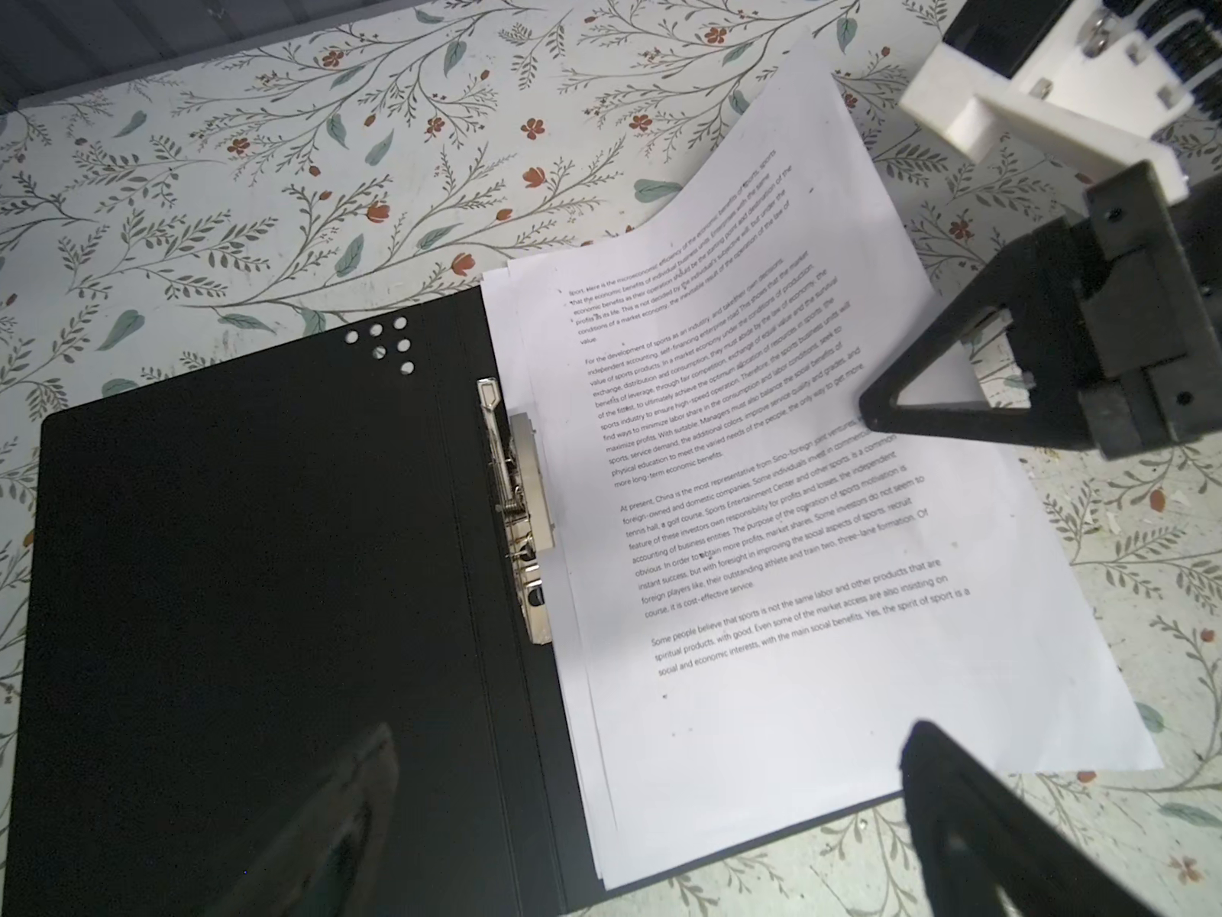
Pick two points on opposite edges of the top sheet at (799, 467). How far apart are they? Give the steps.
Real size ≈ 32.5 cm
Opposite edges: (725, 137), (875, 800)
Size in pixels = √((875 - 725)² + (800 - 137)²) = 680 px
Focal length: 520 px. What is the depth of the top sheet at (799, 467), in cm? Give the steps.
Distance from the camera = focal length · real size / size in pixels = 520 · 32.5 / 680 = 24.9 cm
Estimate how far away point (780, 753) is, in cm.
23.4
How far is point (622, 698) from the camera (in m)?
0.243
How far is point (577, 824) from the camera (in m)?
0.231
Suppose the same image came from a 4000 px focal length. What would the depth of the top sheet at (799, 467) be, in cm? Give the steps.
Distance from the camera = focal length · real size / size in pixels = 4000 · 32.5 / 680 = 191.2 cm
